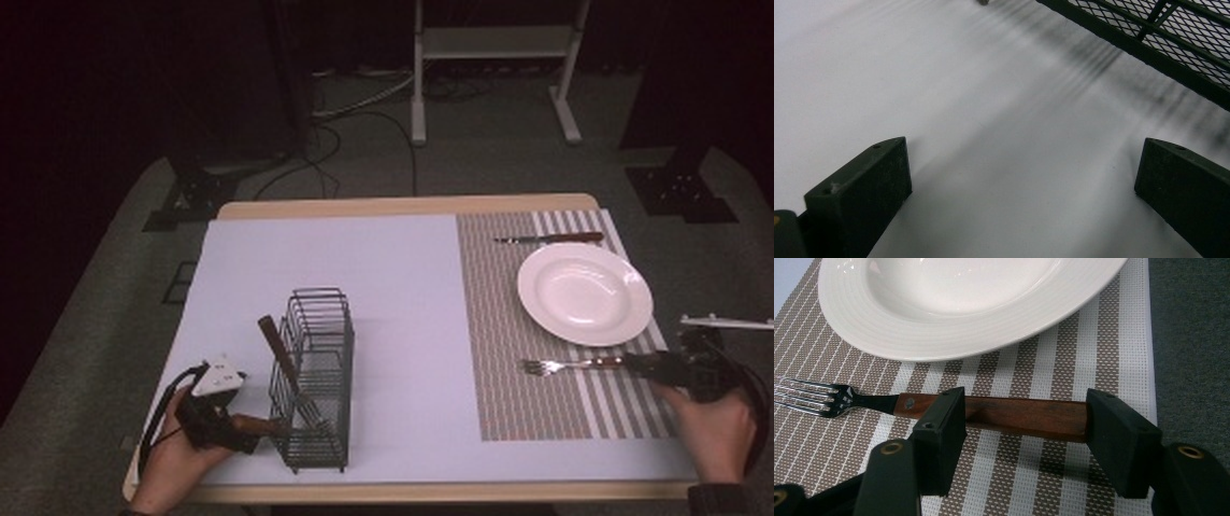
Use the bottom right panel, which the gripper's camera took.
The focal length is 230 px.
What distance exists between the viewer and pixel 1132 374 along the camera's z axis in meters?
0.124

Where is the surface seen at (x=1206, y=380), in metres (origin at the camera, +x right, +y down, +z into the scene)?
(0.696, -0.023, 0.786)

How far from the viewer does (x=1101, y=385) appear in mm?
125

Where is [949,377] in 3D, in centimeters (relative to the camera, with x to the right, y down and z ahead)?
(-3.3, -0.6, 14.7)

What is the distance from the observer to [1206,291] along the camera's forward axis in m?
0.912

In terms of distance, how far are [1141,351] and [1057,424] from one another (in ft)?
0.251

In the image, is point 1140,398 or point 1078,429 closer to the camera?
point 1078,429

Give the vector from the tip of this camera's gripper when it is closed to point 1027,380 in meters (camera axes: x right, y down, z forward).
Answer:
(0.006, -0.010, 0.023)

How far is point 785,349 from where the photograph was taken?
19.3cm

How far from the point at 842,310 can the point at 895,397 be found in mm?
64

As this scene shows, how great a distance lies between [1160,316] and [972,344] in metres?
1.059

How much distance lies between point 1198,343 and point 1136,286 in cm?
94.3

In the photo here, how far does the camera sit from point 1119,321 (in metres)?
0.138

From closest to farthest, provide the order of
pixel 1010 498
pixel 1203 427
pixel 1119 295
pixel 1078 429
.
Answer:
pixel 1078 429, pixel 1010 498, pixel 1119 295, pixel 1203 427

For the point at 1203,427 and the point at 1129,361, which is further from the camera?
the point at 1203,427

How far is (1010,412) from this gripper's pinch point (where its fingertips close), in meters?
0.019

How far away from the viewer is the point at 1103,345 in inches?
5.28

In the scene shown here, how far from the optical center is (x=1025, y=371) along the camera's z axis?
0.453 feet

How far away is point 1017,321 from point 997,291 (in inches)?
2.24

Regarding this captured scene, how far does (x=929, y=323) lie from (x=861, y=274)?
0.237 feet

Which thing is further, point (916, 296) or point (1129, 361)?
point (916, 296)

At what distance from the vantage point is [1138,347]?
129 mm

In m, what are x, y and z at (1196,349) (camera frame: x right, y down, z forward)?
(0.703, -0.133, 0.833)

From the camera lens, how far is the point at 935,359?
111 millimetres

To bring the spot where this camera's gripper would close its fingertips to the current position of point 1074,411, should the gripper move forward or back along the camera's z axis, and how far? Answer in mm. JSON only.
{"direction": "back", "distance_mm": 24}

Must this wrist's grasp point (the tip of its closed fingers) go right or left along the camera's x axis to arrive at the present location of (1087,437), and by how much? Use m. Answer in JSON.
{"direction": "right", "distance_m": 0.023}

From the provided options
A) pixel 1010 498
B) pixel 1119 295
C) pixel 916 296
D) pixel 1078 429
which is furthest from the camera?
pixel 916 296
